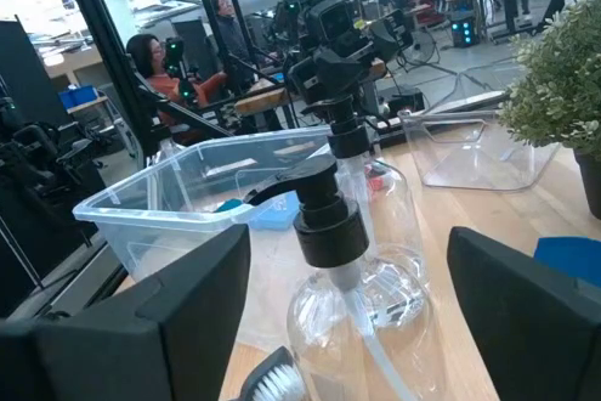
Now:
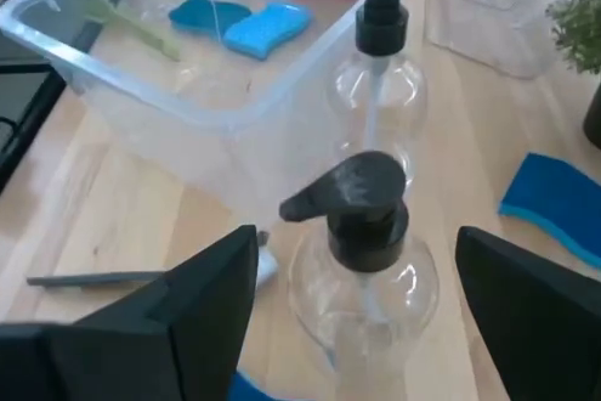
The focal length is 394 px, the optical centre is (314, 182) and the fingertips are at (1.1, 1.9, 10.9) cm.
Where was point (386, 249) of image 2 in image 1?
[348, 233]
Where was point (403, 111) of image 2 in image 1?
[389, 207]
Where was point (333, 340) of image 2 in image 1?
[341, 375]
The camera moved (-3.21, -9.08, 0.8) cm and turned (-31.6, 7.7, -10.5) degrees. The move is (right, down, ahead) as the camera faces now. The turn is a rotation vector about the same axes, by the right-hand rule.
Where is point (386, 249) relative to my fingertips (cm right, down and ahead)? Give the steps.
Same point in image 1: (348, 233)
Lens distortion: small
Without the rotation = (348, 233) rotated by (31.6, -7.7, 10.5) degrees = (305, 7)
Disparity in y = 7 - 249 = -242 px
Pixels from centre = 7 - 182 = -175 px
Depth = (focal length * move down - pixels from centre * move ahead) / disparity = (394 * (-9.08) - (-175) * 0.8) / (-242) = (-3577.52 - (-140)) / (-242) = -3437.52 / (-242) = 14.2 cm
Right of the camera = (x - centre x) * depth / focal length = (386 - 314) * 14.2 / 394 = 2.6 cm
Down from the camera = (y - centre y) * depth / focal length = (249 - 182) * 14.2 / 394 = 2.4 cm
From the fingertips = (right, down, depth) - fingertips = (2.6, 2.4, 14.2) - (1.1, 1.9, 10.9) = (1.5, 0.5, 3.3) cm
Between the fingers? no
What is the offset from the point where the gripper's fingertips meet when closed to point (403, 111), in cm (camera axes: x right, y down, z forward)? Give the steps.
Same point in image 1: (389, 207)
Lens distortion: small
Without the rotation = (389, 207) rotated by (31.6, -7.7, 10.5) degrees = (355, -14)
Disparity in y = -14 - 111 = -125 px
Pixels from centre = -14 - 182 = -196 px
Depth = (focal length * move down - pixels from centre * move ahead) / disparity = (394 * (-9.08) - (-196) * 0.8) / (-125) = (-3577.52 - (-156.8)) / (-125) = -3420.72 / (-125) = 27.4 cm
Right of the camera = (x - centre x) * depth / focal length = (403 - 314) * 27.4 / 394 = 6.2 cm
Down from the camera = (y - centre y) * depth / focal length = (111 - 182) * 27.4 / 394 = -4.9 cm
From the fingertips = (right, down, depth) - fingertips = (6.2, -4.9, 27.4) - (1.1, 1.9, 10.9) = (5.1, -6.8, 16.5) cm
Between the fingers? no
